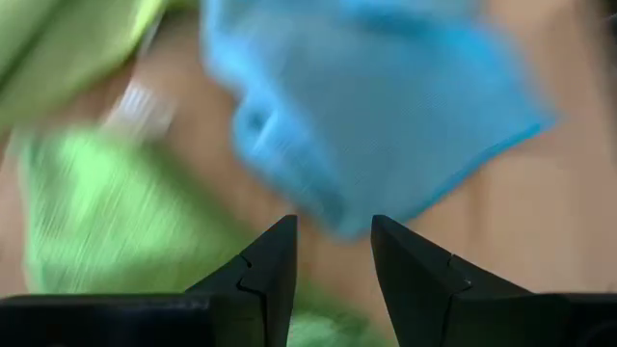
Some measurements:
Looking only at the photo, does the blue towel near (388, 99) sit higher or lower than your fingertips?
higher
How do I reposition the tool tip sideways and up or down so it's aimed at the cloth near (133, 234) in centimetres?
left: 8.9 centimeters / down: 1.6 centimeters
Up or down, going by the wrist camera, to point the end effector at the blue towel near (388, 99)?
up
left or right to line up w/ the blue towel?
right
